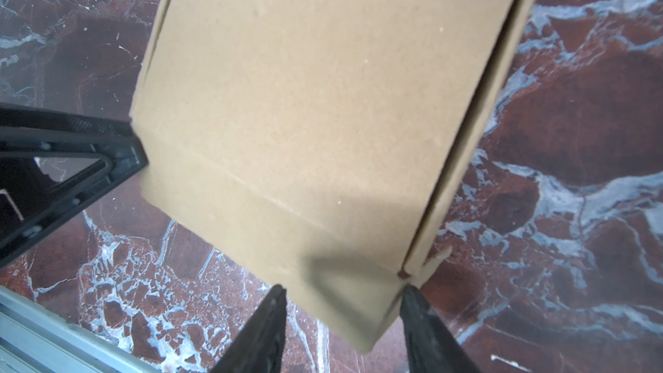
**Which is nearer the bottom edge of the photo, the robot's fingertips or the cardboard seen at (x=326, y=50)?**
the robot's fingertips

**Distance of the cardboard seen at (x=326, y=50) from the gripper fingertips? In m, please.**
0.089 meters

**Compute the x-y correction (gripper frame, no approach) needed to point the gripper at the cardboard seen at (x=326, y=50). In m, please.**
left 0.004 meters, up 0.079 meters

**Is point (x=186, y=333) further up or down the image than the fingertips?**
down

